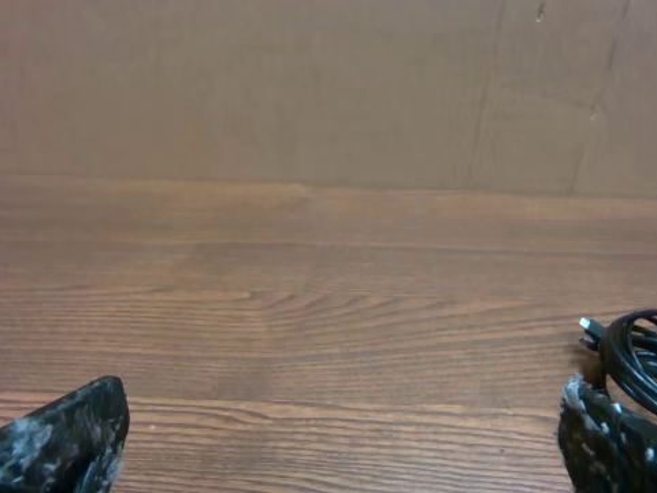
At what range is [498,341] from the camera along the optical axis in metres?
0.35

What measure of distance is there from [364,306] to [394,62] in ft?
1.05

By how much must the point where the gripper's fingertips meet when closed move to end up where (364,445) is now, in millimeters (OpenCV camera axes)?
(18, 88, 175)

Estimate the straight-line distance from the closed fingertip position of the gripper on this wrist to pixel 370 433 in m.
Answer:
0.20

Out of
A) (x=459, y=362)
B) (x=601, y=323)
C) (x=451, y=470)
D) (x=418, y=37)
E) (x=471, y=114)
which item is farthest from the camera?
(x=471, y=114)

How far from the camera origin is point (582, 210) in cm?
56.1

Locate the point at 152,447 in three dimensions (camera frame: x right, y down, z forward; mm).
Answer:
(-105, 120, 270)

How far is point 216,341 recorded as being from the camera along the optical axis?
34.9cm

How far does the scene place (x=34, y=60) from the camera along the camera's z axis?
0.57 m

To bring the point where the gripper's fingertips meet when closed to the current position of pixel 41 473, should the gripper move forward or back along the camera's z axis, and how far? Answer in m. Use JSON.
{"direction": "back", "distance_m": 0.023}

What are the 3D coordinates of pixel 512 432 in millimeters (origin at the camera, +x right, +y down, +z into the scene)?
(118, 119, 278)

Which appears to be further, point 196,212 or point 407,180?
point 407,180

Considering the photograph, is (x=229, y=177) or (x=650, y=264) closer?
(x=650, y=264)

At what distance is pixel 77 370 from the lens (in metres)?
0.32

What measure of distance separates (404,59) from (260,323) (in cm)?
37.0

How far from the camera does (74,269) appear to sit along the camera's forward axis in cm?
43.7

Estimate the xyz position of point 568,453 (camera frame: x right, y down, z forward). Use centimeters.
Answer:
(5.0, 4.3, 9.0)

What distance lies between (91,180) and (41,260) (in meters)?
0.21

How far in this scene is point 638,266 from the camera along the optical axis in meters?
0.45

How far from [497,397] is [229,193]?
0.42 meters

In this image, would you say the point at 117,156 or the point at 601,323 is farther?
the point at 117,156

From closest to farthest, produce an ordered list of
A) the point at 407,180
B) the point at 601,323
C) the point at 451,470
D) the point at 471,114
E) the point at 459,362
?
1. the point at 451,470
2. the point at 459,362
3. the point at 601,323
4. the point at 471,114
5. the point at 407,180

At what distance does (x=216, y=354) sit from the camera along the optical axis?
33.7 cm

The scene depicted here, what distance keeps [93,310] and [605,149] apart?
0.63 metres

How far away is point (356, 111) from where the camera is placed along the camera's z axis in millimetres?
573

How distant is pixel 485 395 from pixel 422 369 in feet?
0.15

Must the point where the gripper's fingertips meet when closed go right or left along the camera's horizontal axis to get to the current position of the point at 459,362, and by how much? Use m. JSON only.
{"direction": "right", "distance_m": 0.095}
